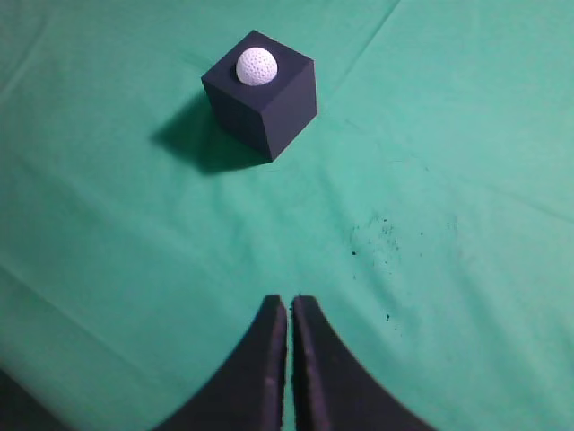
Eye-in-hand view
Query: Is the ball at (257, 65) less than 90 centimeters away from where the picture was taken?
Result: Yes
